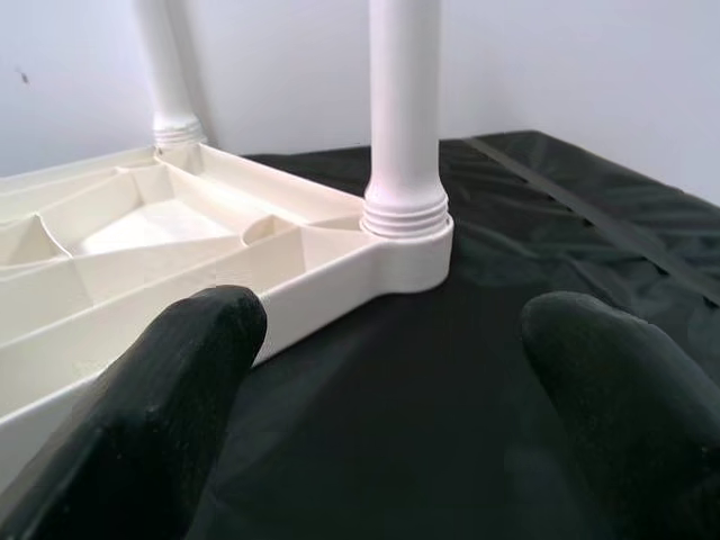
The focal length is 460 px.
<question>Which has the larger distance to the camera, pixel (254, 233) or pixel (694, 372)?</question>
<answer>pixel (254, 233)</answer>
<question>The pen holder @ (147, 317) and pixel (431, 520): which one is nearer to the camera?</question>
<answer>Not in this picture.</answer>
